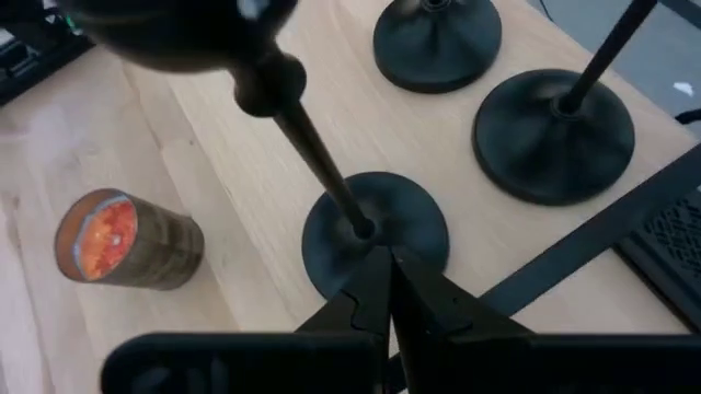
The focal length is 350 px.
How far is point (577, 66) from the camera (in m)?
0.17
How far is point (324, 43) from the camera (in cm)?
21.1
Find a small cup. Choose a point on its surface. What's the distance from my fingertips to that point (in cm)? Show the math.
Where the fingertips would meet: pixel (386, 258), depth: about 10.9 cm
Small cup: pixel (121, 234), depth: about 28.9 cm
Forward = object depth - fingertip depth = 28.9 - 10.9 = 18.0 cm
Right of the fingertips: about -20.2 cm
Down from the fingertips: about 1.1 cm
Total distance = sqrt(forward^2 + right^2 + down^2) = sqrt(18.0^2 + (-20.2)^2 + 1.1^2) = 27.1 cm
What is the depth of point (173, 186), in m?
0.38
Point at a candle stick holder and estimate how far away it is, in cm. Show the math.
Location: (553, 131)
Edge pixels: (560, 70), (623, 171)
Size in the image = sqrt((623 - 560)^2 + (171 - 70)^2) = 119 px
Real size: about 5.4 cm
Distance from the camera = focal length * real size / size in the image = 350 * 5.4 / 119 = 15.9 cm
